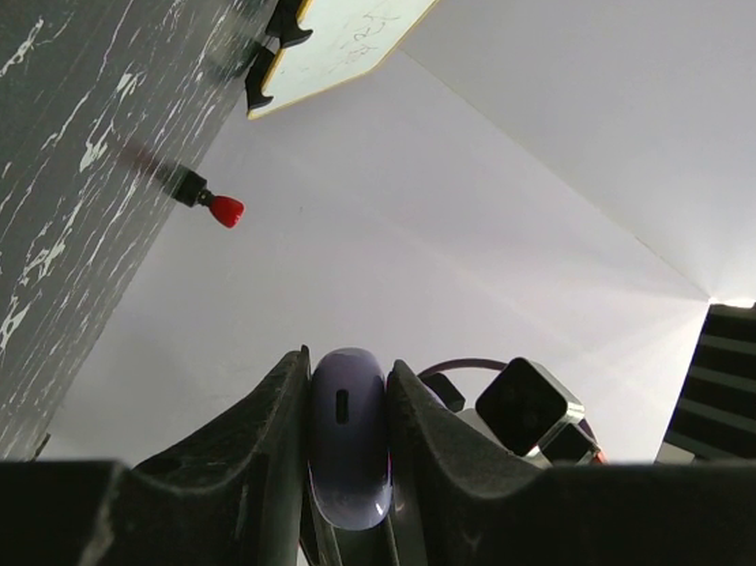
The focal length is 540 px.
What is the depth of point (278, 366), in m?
0.13
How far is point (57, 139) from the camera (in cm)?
15.0
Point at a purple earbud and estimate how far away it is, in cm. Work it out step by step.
Location: (349, 452)
Opposite edges: (341, 349), (354, 529)
Size in the image = sqrt((354 - 341)^2 + (529 - 349)^2) = 180 px
True size: about 4.5 cm
Distance = focal length * true size / size in the image = 540 * 4.5 / 180 = 13.5 cm
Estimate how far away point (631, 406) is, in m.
0.98
